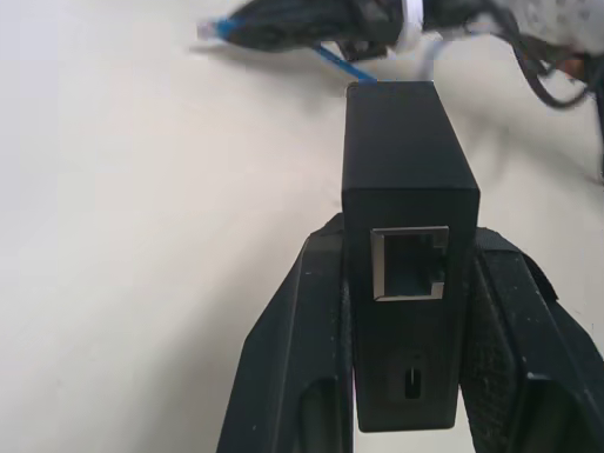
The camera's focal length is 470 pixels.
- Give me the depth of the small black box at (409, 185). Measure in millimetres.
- Approx. 69 mm.
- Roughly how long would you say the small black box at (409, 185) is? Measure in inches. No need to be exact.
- Approx. 3 in.
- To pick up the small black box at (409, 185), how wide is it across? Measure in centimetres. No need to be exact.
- Approx. 2 cm.
